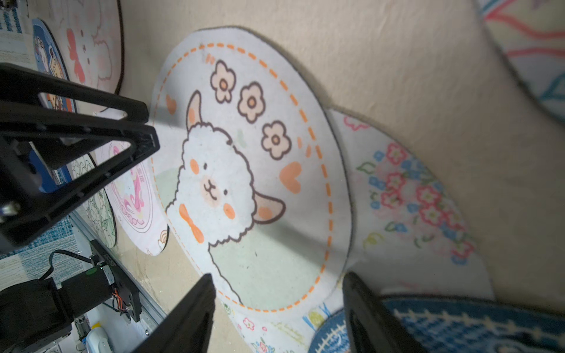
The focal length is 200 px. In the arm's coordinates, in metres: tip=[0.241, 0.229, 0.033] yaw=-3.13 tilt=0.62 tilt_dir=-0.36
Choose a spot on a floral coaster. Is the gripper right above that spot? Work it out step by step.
Floral coaster: pixel (412, 195)
Going straight down, the gripper lands at: (301, 262)
Offset right in the picture ~ 0.046 m
Offset up in the picture ~ 0.047 m
Picture right, in the arm's axes = (cos(yaw), sin(yaw)) = (cos(-3.13), sin(-3.13)) = (-1.000, -0.012)
Picture up, in the arm's axes = (-sin(yaw), cos(yaw)) = (0.012, -1.000)
Move = offset right * picture right + offset up * picture up = 0.046 * (-1.000, -0.012) + 0.047 * (0.012, -1.000) = (-0.045, -0.048) m
Target = tip + move = (0.241, 0.229) + (-0.045, -0.048) = (0.196, 0.181) m
Length of the move = sqrt((-0.045)**2 + (-0.048)**2) = 0.066 m
Lined up (within 0.02 m)? 0.066 >= 0.02, so no
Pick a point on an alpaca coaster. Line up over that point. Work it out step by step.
Alpaca coaster: pixel (244, 158)
Going straight down, the gripper lands at: (301, 262)
Offset right in the picture ~ -0.040 m
Offset up in the picture ~ 0.051 m
Picture right, in the arm's axes = (cos(yaw), sin(yaw)) = (cos(-3.13), sin(-3.13)) = (-1.000, -0.012)
Picture up, in the arm's axes = (-sin(yaw), cos(yaw)) = (0.012, -1.000)
Move = offset right * picture right + offset up * picture up = -0.040 * (-1.000, -0.012) + 0.051 * (0.012, -1.000) = (0.041, -0.051) m
Target = tip + move = (0.241, 0.229) + (0.041, -0.051) = (0.282, 0.178) m
Length of the move = sqrt(0.041**2 + (-0.051)**2) = 0.065 m
Lined up before the move (within 0.02 m)? 0.065 >= 0.02, so no
